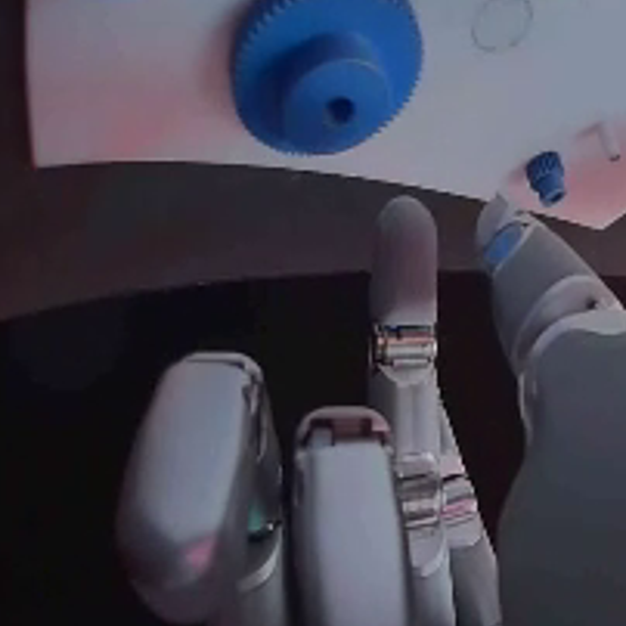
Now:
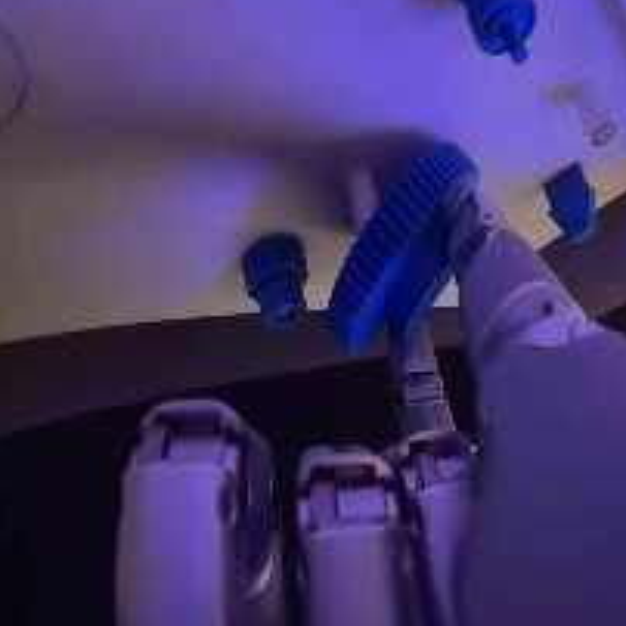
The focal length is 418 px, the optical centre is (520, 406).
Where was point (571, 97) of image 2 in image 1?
out of view
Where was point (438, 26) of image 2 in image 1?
out of view
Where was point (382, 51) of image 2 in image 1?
out of view
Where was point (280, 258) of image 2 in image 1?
[556, 162]
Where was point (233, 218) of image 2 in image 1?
[540, 133]
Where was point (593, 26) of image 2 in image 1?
out of view
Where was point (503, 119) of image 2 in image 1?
out of view
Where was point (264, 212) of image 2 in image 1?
[555, 134]
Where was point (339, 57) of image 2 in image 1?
out of view
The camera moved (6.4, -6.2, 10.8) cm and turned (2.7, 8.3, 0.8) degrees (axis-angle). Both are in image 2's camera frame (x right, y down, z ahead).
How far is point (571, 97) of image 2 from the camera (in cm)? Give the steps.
Match in image 1: out of view, so can't triangulate
Depth by eye ≈ 12.6 cm
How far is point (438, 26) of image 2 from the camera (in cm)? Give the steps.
Match in image 1: out of view, so can't triangulate
Depth by eye ≈ 8.1 cm
